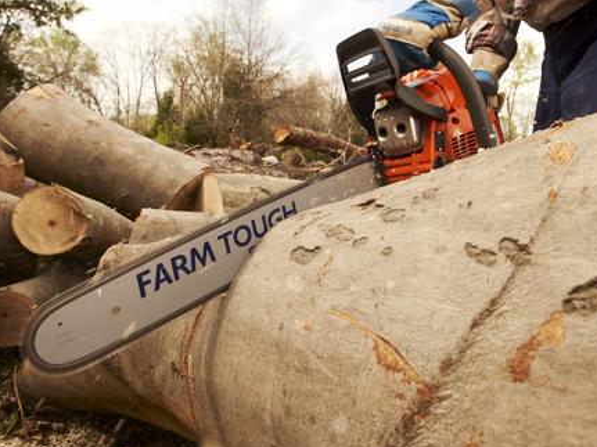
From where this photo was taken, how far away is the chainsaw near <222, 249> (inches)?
I'd estimate 31.9 inches.
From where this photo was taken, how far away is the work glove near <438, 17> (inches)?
I'd estimate 33.9 inches.
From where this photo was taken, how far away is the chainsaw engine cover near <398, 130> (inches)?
I'd estimate 35.8 inches.
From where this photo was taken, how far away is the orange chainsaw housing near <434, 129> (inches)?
I'd estimate 36.0 inches.
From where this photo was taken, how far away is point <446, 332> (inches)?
I'd estimate 20.0 inches.
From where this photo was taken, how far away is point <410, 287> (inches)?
I'd estimate 21.9 inches.
